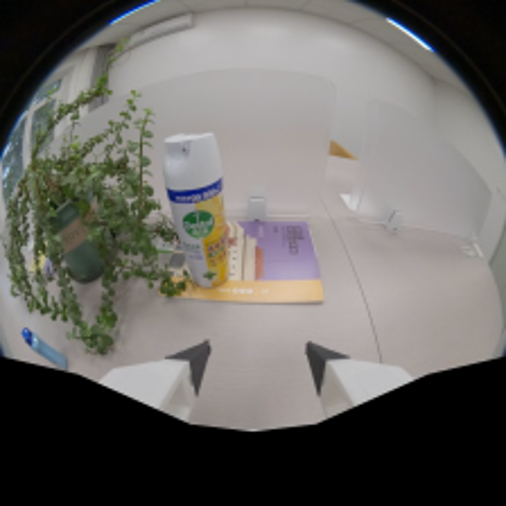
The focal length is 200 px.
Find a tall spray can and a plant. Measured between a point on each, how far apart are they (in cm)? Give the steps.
Tall spray can: at (193, 168), depth ≈ 16.7 cm
Plant: at (123, 224), depth ≈ 20.9 cm
Offset in the image plane ≈ 11.7 cm
Depth offset = 20.9 - 16.7 = 4.2 cm
Straight-line distance = √(offset in the image plane² + depth offset²) = √(11.7² + 4.2²) = 12.4 cm
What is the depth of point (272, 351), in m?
0.23
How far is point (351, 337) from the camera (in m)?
0.24
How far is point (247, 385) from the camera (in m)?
0.20
